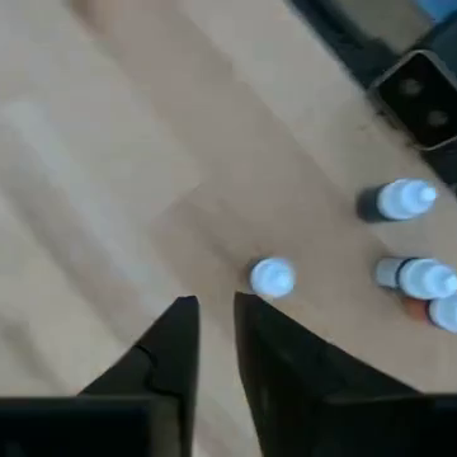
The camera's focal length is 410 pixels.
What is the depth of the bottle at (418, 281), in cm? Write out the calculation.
Physical size ≈ 1.7 cm
Opposite edges: (418, 258), (418, 297)
Size in pixels = 297 - 258 = 39 px
Distance from the camera = focal length × physical size / size in pixels = 410 × 1.7 / 39 = 17.9 cm
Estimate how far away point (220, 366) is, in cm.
21.2
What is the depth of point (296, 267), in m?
0.21
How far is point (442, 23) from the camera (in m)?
0.16
